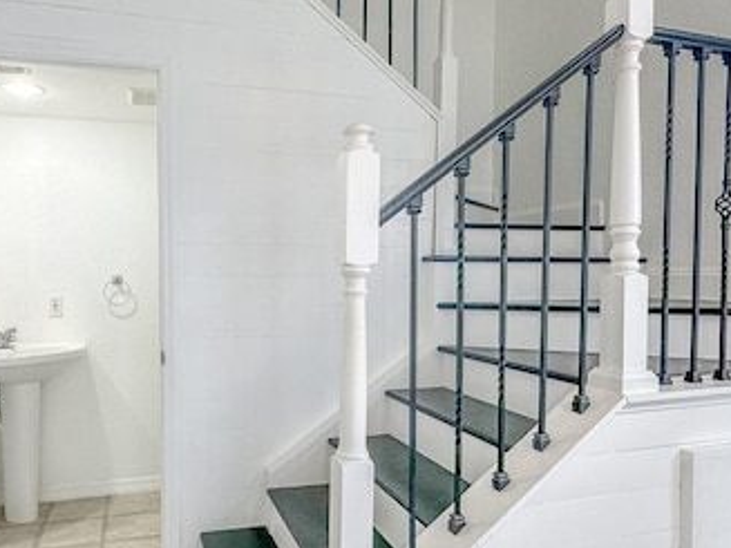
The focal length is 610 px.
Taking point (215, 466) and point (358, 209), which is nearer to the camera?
point (358, 209)

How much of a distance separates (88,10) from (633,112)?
1829mm

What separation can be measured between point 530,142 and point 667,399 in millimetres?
2311

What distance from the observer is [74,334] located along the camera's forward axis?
3.22m

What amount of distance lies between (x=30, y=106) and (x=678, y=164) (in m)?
3.02

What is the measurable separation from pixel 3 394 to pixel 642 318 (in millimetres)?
2775

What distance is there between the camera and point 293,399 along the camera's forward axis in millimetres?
2477

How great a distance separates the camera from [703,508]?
5.56ft

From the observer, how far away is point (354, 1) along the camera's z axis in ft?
11.4

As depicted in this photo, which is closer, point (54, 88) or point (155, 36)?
point (155, 36)

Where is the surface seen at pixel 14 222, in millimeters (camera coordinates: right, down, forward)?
(-1879, -273, 3080)

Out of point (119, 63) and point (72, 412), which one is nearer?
point (119, 63)

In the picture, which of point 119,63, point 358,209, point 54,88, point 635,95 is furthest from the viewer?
point 54,88

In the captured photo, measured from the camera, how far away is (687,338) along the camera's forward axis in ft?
6.88

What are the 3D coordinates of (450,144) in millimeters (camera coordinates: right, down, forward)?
(341, -550, 2729)

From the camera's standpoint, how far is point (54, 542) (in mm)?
2639

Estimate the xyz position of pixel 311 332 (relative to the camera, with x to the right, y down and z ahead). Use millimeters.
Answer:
(-236, 242, 2505)

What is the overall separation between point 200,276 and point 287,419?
683 mm

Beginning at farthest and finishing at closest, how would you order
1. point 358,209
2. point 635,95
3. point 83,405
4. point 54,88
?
point 83,405, point 54,88, point 635,95, point 358,209

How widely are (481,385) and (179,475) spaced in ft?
3.90

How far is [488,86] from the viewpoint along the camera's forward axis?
385 centimetres

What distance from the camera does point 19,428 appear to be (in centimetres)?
282

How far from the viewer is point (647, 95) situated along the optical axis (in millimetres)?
2962
